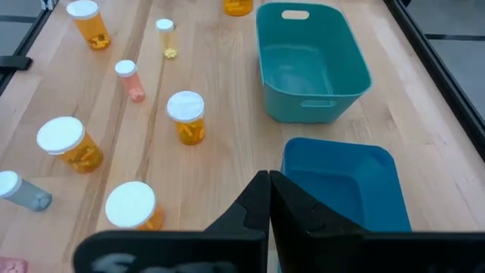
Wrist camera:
Prompt: With a left-right mirroring error, which side of the gripper would the white cap at <61, 133> show up on in the camera image, right or left?
Response: right

Prompt: In the camera view, is neither 'the gripper is right of the bottle at <19, 192>' nor 'the bottle at <19, 192> is left of the gripper' false?
Response: yes

Prompt: To close the sideways distance to the white cap at <61, 133>, should the arm shift left or right as seen by the wrist camera?
Response: left

